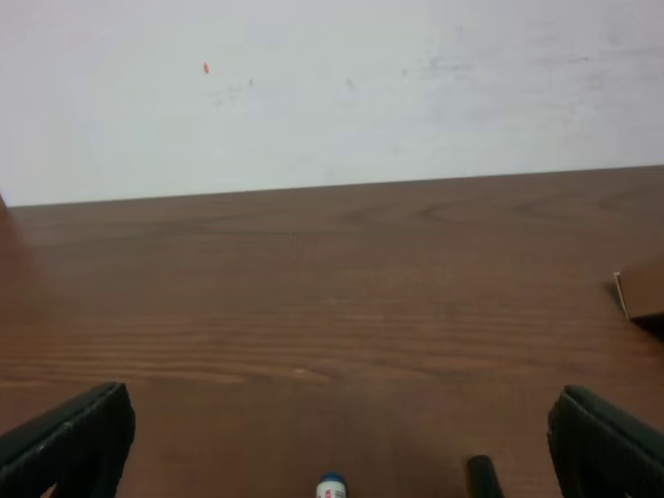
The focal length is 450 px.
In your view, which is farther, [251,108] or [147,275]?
[251,108]

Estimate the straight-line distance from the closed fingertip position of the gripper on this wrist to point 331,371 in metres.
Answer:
0.244

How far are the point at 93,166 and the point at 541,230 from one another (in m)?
0.598

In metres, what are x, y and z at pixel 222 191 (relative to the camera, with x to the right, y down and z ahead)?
(-0.157, -0.082, 0.647)

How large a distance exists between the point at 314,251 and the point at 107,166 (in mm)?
362

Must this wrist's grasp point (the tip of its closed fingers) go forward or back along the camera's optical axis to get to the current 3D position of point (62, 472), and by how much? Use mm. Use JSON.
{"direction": "back", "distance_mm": 20}

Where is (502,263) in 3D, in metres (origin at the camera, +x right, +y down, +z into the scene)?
(0.163, 0.014, 0.426)

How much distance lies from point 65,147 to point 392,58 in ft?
1.526

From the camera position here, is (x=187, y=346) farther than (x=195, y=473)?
Yes

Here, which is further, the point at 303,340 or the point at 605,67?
the point at 605,67

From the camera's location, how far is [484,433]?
27.3 centimetres

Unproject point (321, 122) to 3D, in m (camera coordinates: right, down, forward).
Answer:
(-0.013, -0.163, 0.580)

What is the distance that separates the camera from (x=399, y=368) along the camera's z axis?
32.6 centimetres

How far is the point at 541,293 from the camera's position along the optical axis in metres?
0.382

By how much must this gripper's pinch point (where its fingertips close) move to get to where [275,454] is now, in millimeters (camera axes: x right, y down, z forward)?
(-35, 93, 181)

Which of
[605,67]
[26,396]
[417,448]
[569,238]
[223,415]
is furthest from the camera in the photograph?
[605,67]

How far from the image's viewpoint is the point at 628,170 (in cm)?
56.9

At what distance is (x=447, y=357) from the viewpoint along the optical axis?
0.331 m

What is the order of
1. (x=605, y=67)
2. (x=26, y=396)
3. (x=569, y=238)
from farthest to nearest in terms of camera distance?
(x=605, y=67) > (x=569, y=238) > (x=26, y=396)

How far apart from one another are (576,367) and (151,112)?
56.4 cm

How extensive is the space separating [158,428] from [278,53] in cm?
43.2

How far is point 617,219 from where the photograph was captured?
0.473m

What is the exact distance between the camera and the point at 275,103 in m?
0.573

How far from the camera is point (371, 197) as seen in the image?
58.3 centimetres

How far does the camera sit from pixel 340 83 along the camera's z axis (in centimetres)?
55.2

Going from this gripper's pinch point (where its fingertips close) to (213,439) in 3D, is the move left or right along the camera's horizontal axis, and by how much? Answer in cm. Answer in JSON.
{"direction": "left", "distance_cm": 7.7}

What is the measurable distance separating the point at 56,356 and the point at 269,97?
14.73 inches
